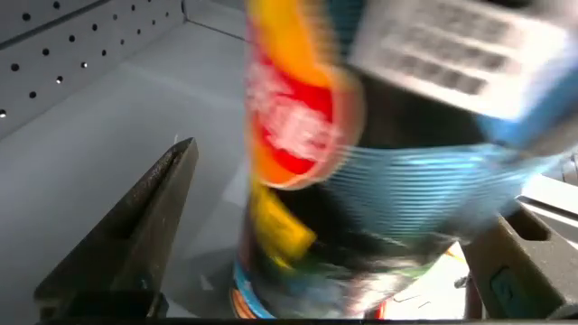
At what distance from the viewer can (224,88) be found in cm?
29.0

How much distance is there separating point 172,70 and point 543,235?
301 millimetres

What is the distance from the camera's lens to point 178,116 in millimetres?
255

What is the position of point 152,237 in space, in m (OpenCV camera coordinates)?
(-0.039, 0.020, 0.083)

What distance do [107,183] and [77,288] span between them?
0.161m

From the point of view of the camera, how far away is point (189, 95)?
10.76 inches

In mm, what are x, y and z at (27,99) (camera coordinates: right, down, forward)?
(-198, -50, 221)

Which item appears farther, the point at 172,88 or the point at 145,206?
the point at 172,88

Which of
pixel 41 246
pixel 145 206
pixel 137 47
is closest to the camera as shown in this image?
pixel 145 206

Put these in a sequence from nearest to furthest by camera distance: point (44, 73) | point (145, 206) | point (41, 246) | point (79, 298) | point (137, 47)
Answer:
1. point (79, 298)
2. point (145, 206)
3. point (41, 246)
4. point (44, 73)
5. point (137, 47)

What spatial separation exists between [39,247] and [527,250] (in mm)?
227

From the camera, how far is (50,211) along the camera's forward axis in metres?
0.182

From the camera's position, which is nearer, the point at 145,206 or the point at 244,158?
the point at 145,206

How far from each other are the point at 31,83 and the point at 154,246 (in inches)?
8.82

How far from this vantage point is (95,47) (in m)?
0.259

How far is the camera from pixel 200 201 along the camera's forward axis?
207 mm

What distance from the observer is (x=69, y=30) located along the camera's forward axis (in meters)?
0.234

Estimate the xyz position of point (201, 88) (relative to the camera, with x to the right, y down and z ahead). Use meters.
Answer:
(-0.084, -0.075, 0.284)

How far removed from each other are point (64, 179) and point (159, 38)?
0.621ft

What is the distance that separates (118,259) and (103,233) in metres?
0.011

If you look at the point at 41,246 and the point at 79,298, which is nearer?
the point at 79,298

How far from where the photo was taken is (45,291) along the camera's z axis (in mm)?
62

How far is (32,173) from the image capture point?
0.195m
